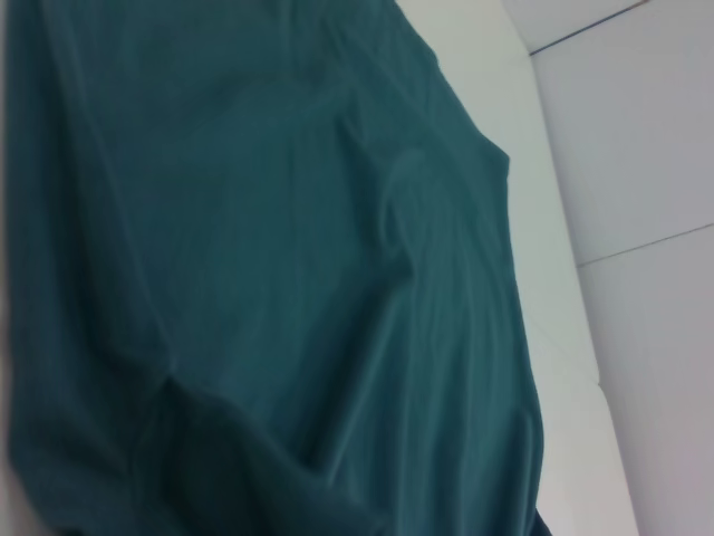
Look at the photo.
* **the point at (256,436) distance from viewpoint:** 8.7 inches
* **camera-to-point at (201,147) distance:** 11.2 inches
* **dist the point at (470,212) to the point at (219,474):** 15.8 inches
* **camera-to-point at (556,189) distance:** 38.7 inches
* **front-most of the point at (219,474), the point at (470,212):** the point at (219,474)
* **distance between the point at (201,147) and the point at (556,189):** 31.0 inches
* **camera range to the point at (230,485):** 8.5 inches
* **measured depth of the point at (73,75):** 9.2 inches
